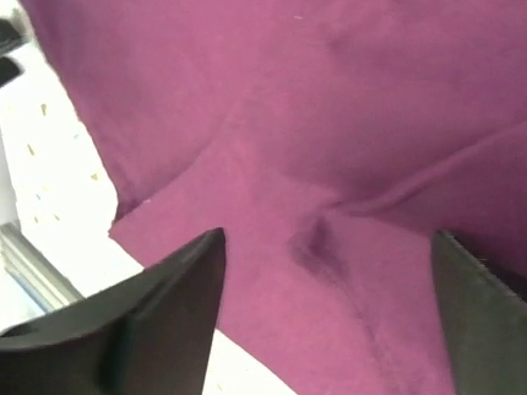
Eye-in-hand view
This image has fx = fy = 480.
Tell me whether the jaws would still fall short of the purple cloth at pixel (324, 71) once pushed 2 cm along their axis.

yes

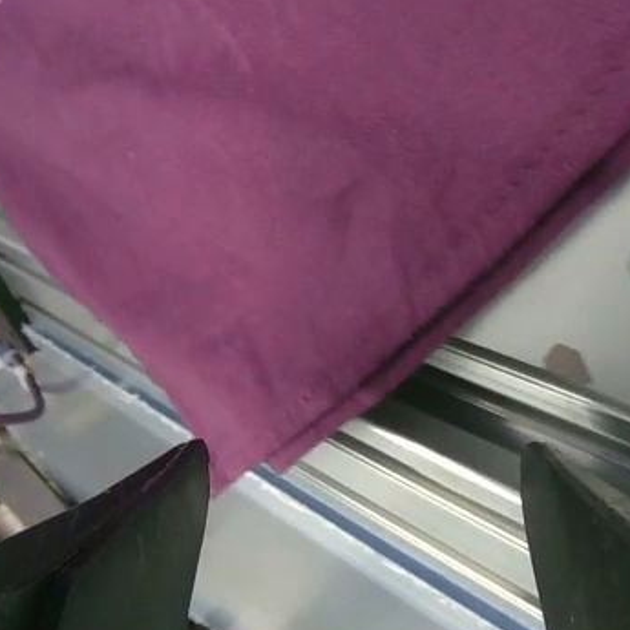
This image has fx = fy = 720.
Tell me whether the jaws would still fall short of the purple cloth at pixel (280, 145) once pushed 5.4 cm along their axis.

no

